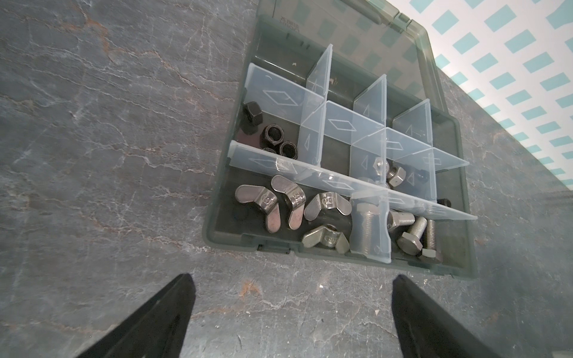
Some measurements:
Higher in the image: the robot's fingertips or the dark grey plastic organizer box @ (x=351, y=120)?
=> In the image, the dark grey plastic organizer box @ (x=351, y=120) appears higher than the robot's fingertips.
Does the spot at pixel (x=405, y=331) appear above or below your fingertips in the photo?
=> The spot at pixel (x=405, y=331) appears below the fingertips in the photo.
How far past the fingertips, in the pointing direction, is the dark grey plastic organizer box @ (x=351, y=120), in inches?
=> The dark grey plastic organizer box @ (x=351, y=120): 5.7 inches.
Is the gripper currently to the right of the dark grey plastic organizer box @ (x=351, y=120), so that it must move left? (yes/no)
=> No.
